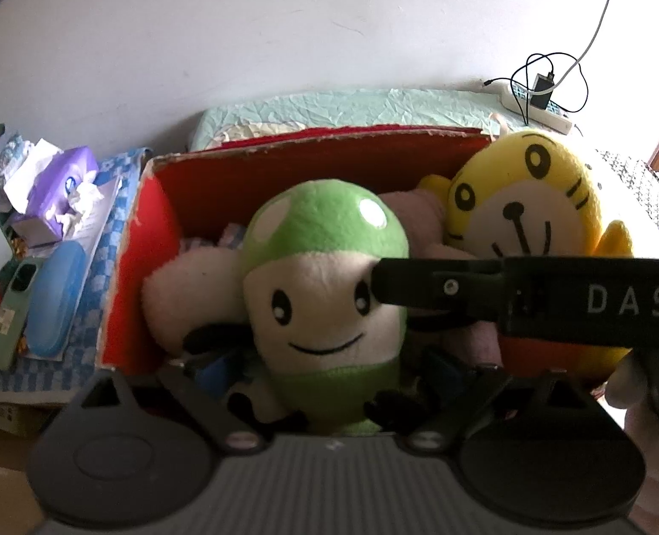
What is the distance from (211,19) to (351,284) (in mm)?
519

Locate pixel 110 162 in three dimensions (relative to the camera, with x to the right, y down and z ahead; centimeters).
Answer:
(-37.7, -18.0, 42.5)

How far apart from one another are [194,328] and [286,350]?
50mm

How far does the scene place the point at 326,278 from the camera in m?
0.109

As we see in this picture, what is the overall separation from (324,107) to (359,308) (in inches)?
18.11

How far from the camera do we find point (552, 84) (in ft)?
1.338

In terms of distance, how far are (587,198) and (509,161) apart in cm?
5.2

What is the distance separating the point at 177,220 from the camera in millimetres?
218

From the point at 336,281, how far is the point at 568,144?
6.39 inches

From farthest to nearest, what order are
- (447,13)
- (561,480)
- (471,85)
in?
(471,85) > (447,13) > (561,480)

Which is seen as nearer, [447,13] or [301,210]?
[301,210]

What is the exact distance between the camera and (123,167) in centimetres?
41.2

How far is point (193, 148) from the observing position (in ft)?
1.374

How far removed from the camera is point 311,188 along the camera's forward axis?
0.395 ft

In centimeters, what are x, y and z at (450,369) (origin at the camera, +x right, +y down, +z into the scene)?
(4.1, 3.5, 9.9)

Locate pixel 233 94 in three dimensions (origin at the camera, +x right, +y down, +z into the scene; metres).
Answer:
(-0.174, -0.313, 0.489)

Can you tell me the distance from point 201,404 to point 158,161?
0.171 meters

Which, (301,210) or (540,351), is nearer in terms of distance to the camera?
(301,210)

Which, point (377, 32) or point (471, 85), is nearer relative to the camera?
point (377, 32)

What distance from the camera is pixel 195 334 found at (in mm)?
134

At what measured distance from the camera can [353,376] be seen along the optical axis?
4.64 inches

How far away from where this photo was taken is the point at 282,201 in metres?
0.121

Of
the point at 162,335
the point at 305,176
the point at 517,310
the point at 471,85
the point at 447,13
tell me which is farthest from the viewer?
the point at 471,85
